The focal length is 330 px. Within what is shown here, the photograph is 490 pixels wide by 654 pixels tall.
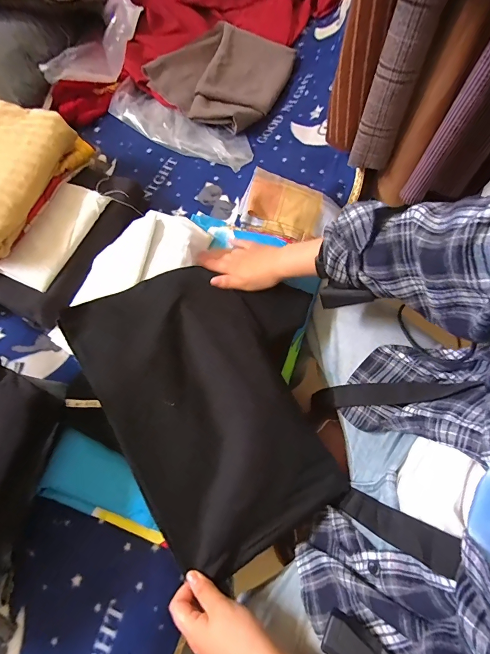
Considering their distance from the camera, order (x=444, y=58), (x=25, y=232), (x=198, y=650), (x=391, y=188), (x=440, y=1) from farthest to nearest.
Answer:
(x=391, y=188), (x=25, y=232), (x=444, y=58), (x=440, y=1), (x=198, y=650)

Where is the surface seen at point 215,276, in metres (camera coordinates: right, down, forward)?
(-0.045, -0.078, 0.519)

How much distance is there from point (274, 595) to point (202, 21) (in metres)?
1.121

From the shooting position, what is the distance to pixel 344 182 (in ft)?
2.085

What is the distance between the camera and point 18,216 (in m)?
0.500

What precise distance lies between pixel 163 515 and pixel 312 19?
1.122 meters

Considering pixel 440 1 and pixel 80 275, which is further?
pixel 80 275

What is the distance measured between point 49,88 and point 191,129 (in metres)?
0.294

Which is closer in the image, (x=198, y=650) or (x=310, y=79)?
(x=198, y=650)

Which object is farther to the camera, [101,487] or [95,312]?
[95,312]

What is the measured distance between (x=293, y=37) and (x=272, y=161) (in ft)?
1.455

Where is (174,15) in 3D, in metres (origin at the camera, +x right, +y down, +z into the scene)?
(-0.166, -0.728, 0.781)

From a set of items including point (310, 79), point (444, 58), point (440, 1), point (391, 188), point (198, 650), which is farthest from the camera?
point (310, 79)

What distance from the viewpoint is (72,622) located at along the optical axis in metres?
0.393

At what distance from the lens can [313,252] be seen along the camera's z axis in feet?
1.388

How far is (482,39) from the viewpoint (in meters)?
0.403

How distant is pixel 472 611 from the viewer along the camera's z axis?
0.213 metres

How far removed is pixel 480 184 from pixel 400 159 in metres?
0.165

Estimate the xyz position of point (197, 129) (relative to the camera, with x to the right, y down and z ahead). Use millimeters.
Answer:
(-100, -415, 702)

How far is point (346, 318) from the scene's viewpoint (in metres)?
0.524

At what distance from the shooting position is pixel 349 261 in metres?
0.376

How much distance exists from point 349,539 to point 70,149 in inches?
28.36

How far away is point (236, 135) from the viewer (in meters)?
0.696
